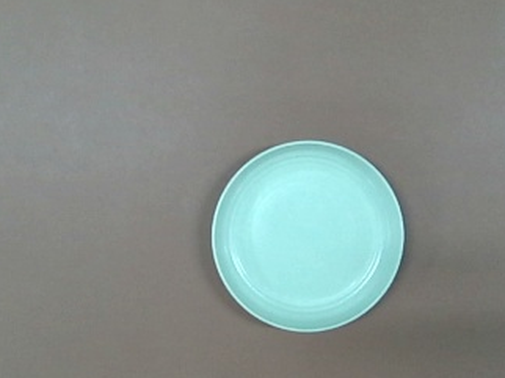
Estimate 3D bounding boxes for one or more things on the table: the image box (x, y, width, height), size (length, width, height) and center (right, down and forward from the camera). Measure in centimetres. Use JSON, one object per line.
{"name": "mint green plate", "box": [212, 141, 193, 192], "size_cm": [19.4, 19.4, 1.9], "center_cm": [5.9, 5.1, 64.6]}

